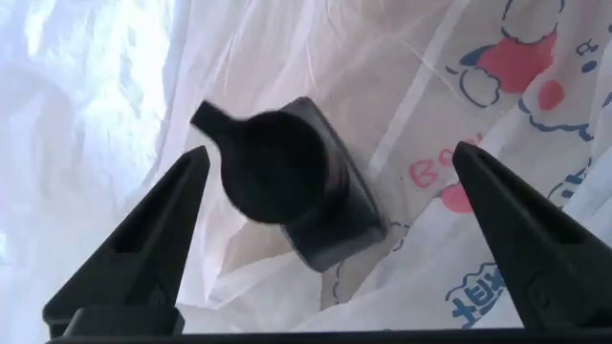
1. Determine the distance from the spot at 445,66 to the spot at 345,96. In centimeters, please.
about 5.9 centimeters
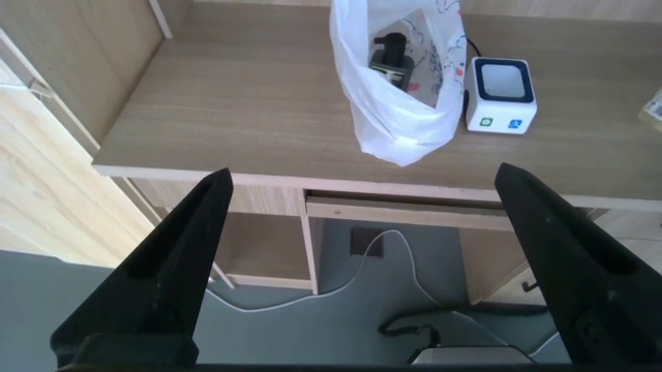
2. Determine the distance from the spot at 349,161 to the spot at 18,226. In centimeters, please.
about 87.1 centimeters
